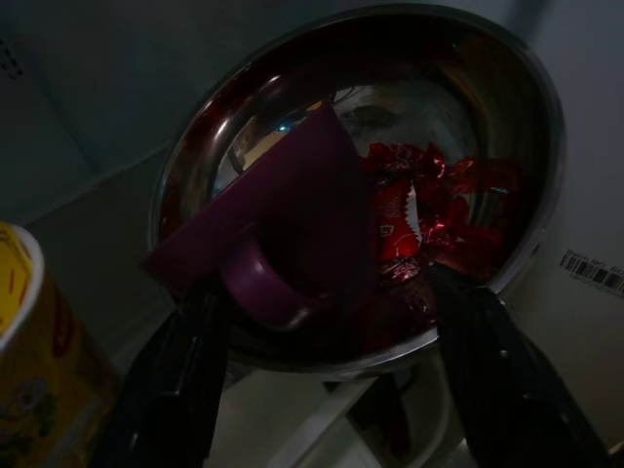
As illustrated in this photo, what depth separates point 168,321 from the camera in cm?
8.3

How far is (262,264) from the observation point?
10.4 centimetres

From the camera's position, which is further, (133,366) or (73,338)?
(73,338)

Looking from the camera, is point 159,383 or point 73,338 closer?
point 159,383

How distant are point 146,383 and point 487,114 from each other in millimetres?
172

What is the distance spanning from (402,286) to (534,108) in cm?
8.7

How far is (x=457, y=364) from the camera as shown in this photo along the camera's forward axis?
86 mm

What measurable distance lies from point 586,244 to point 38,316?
249 mm

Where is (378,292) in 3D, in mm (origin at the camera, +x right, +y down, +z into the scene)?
(27, 26, 169)

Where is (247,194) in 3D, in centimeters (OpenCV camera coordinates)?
(-2.1, -1.2, 12.4)

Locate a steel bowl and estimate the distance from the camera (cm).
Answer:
(508, 128), 16.6 cm

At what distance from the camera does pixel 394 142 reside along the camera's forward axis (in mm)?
212

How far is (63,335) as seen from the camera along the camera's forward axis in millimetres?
108

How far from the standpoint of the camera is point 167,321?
83mm

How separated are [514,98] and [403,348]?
4.43 inches

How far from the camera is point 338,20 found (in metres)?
0.215

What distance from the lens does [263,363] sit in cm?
13.7

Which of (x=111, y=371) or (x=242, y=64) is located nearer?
(x=111, y=371)

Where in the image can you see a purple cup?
(283, 234)
